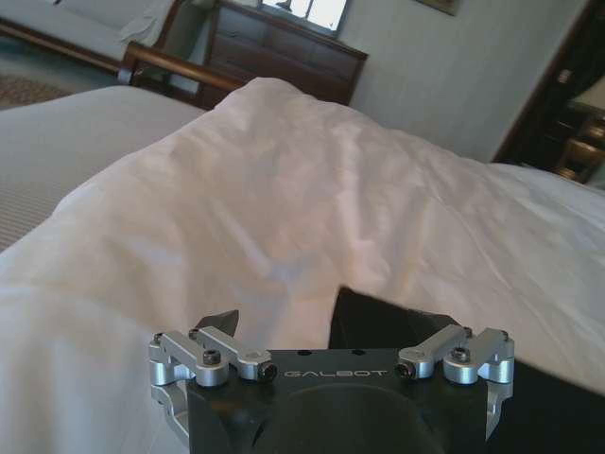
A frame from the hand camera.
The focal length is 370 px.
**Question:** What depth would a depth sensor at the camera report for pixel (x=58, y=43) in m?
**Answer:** 2.46 m

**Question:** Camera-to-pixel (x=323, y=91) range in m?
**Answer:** 2.85 m

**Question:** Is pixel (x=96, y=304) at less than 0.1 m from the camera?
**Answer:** no

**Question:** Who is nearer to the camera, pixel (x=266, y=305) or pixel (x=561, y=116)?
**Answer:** pixel (x=266, y=305)

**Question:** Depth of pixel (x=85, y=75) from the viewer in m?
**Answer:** 2.84 m

